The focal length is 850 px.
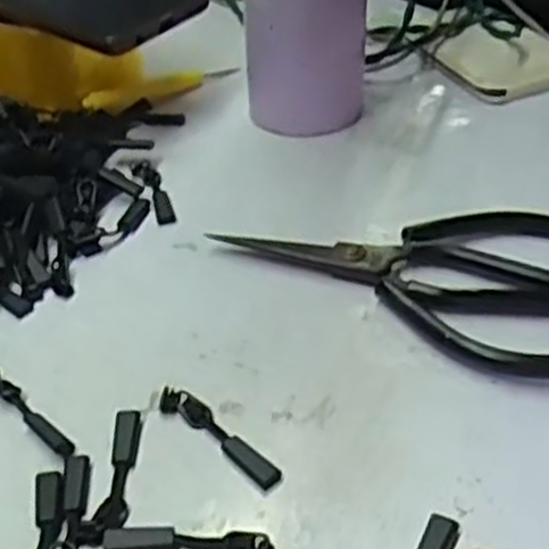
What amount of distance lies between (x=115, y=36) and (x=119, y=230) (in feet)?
0.339

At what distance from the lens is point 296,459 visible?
0.302 metres

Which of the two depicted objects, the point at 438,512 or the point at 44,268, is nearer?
the point at 438,512

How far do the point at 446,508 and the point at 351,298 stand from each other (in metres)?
0.111

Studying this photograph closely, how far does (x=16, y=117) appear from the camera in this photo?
459 mm

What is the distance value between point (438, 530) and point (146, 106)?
0.307 m

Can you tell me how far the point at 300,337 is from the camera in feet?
1.151

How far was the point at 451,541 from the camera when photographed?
0.900ft

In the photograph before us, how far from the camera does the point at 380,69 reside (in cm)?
52.0

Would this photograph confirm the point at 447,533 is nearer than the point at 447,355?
Yes

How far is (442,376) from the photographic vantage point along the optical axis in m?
0.331

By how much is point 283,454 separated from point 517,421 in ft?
0.285

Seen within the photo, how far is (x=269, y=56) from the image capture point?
0.453 m

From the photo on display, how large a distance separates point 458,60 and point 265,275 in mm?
212

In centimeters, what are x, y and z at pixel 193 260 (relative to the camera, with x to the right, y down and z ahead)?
(-3.8, -0.6, 39.5)

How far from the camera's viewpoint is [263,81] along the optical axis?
0.465 m

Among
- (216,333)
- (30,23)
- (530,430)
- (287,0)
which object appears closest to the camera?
(530,430)

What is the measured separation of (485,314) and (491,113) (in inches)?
6.63

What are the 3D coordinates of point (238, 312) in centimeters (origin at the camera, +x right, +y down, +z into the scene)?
(-1.6, 1.6, 36.3)

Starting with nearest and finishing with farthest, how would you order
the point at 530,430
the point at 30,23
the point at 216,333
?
the point at 530,430, the point at 216,333, the point at 30,23

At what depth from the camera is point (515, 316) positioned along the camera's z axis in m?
0.356

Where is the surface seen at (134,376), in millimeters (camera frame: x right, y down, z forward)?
(-56, 41, 335)

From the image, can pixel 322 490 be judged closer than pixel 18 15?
Yes
